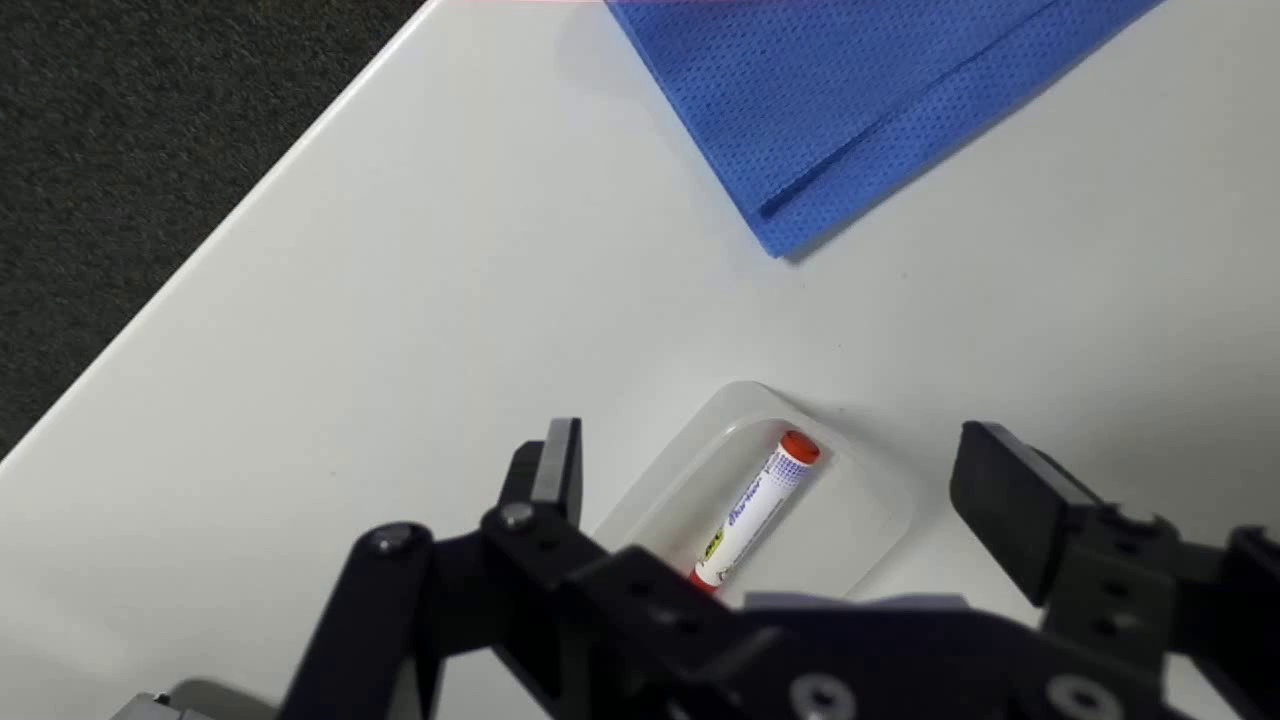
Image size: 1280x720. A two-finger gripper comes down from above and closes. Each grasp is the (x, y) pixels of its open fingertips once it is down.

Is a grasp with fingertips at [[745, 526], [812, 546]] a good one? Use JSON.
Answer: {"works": false, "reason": "finger_hits_object"}

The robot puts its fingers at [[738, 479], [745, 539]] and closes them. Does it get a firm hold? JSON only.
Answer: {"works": false, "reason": "too_narrow"}

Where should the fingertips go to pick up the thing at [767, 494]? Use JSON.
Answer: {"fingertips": [[718, 447], [789, 532]]}

